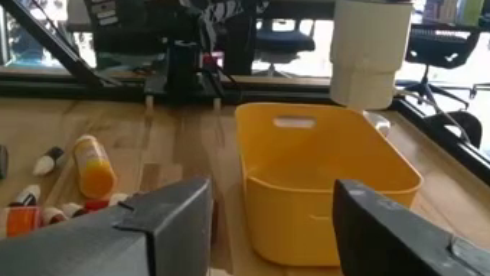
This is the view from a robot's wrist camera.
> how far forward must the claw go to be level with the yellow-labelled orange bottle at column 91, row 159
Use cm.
32.6 cm
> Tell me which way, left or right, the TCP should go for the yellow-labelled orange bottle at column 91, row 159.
left
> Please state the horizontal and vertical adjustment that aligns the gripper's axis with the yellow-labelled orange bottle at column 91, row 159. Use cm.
left by 15.4 cm / down by 14.9 cm
